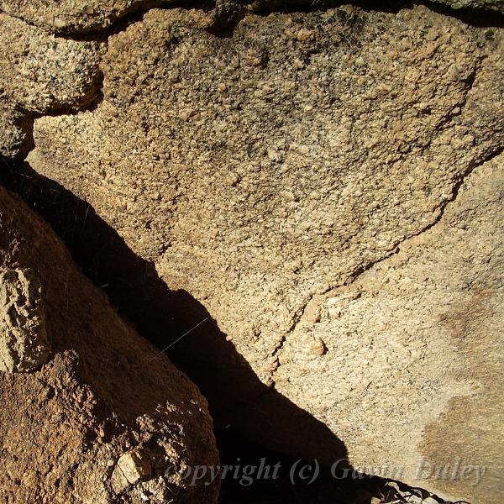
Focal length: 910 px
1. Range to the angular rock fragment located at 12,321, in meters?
About 1.15m.
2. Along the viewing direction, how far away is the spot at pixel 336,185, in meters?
I'd say 1.23m.
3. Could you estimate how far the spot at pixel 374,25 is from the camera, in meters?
1.10m from the camera.
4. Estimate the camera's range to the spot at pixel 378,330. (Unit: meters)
Around 1.34m.
